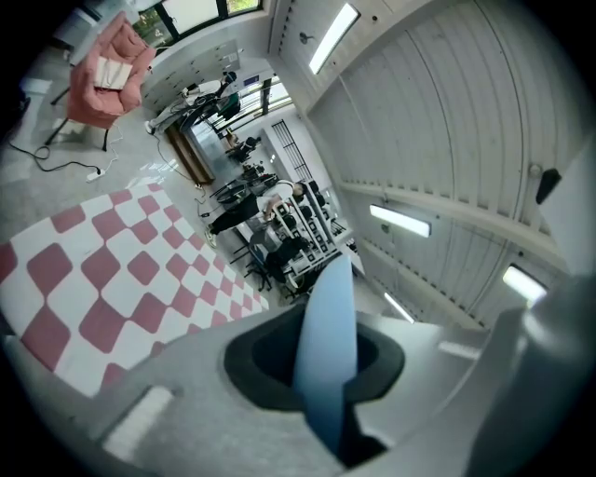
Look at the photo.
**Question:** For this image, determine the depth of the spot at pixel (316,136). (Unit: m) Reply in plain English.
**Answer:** The depth of the spot at pixel (316,136) is 2.861 metres.

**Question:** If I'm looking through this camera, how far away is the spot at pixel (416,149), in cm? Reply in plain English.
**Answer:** In this image, the depth of the spot at pixel (416,149) is roughly 130.8 centimetres.

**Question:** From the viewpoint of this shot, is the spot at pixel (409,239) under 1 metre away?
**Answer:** No

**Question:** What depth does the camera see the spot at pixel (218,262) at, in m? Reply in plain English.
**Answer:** The spot at pixel (218,262) sits 0.556 metres from the camera.

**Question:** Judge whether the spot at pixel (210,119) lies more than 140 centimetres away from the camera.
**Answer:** Yes

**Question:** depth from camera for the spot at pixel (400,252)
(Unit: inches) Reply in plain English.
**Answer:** The range from the camera to the spot at pixel (400,252) is 112.7 inches.

